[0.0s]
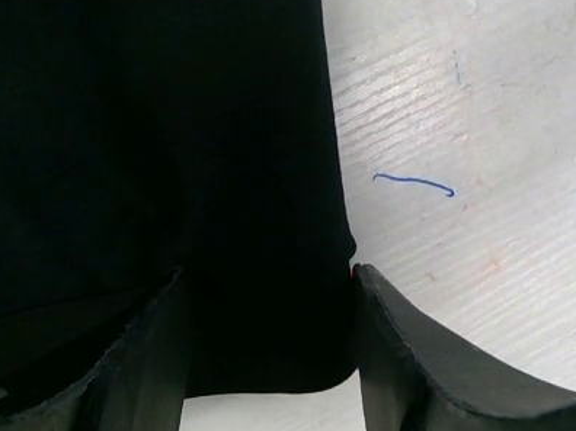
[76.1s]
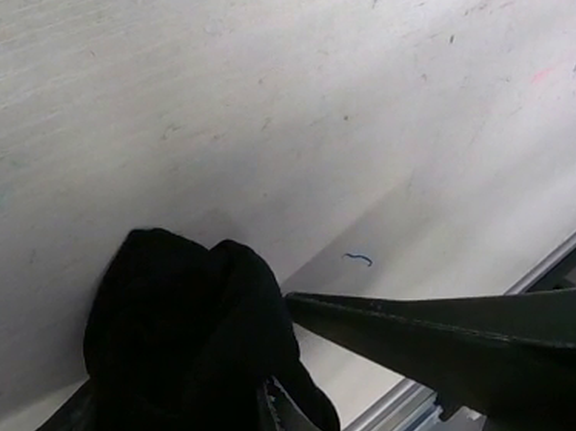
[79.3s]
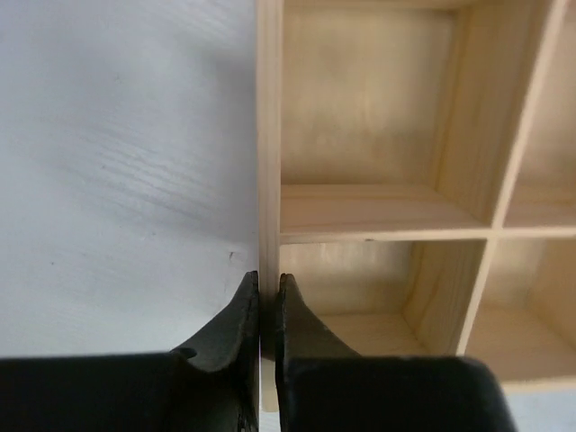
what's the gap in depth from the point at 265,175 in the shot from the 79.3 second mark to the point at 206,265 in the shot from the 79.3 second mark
I'd say 66 mm.
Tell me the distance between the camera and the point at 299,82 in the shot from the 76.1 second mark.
Depth: 152 mm.
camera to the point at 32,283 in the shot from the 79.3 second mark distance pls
Approximately 160 mm.
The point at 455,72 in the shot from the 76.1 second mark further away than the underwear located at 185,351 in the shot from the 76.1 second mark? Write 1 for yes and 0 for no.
1
